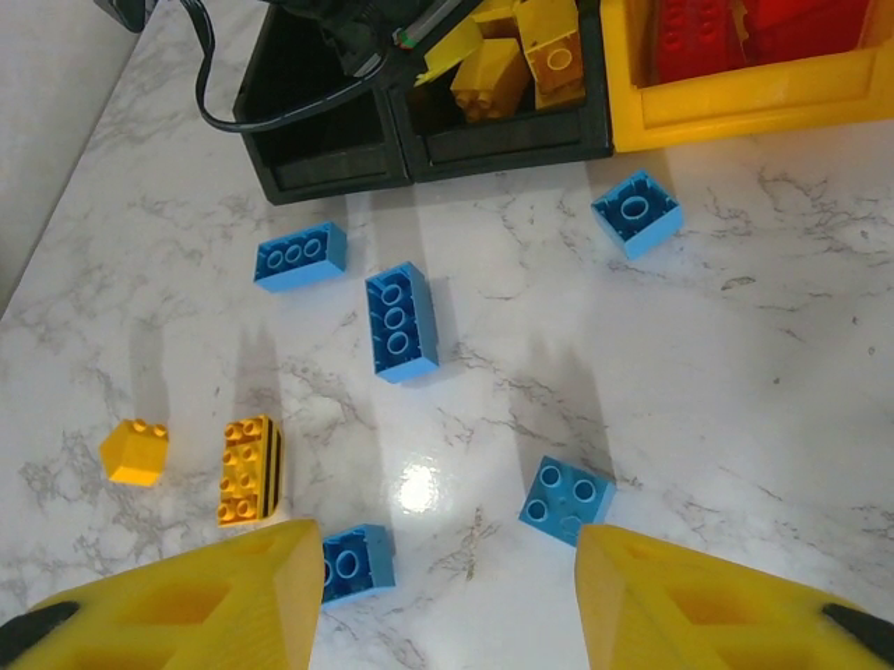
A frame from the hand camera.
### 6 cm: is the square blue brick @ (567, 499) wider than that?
No

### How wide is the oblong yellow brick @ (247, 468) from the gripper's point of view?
3.6 cm

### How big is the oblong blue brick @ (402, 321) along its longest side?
7.0 cm

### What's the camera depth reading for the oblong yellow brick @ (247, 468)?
32.7 cm

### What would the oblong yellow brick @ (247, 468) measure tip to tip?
6.2 cm

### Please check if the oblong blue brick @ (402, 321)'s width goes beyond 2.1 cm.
Yes

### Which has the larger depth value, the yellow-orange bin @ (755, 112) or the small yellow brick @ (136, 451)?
The small yellow brick

